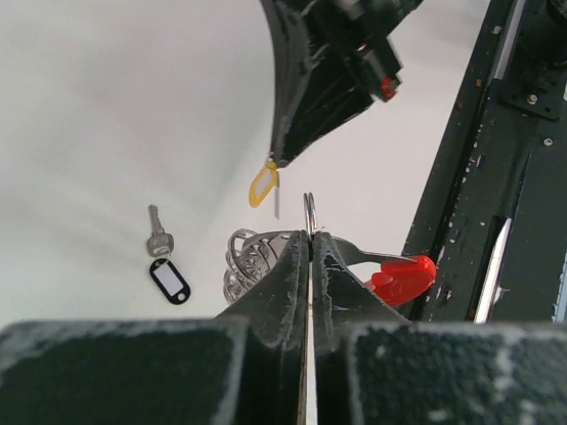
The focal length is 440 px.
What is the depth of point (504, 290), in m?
0.422
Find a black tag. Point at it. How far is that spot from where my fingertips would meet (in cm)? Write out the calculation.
Where the fingertips would meet: pixel (311, 239), depth ≈ 14.9 cm
Black tag: pixel (168, 278), depth ≈ 40.6 cm
Ahead = object depth - fingertip depth = 40.6 - 14.9 = 25.7 cm
Right of the fingertips ≈ -13.6 cm
Down from the fingertips ≈ 6.6 cm
Total distance = sqrt(ahead^2 + right^2 + down^2) = sqrt(25.7^2 + (-13.6)^2 + 6.6^2) = 29.8 cm
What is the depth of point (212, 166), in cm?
45.7
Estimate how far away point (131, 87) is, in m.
0.487
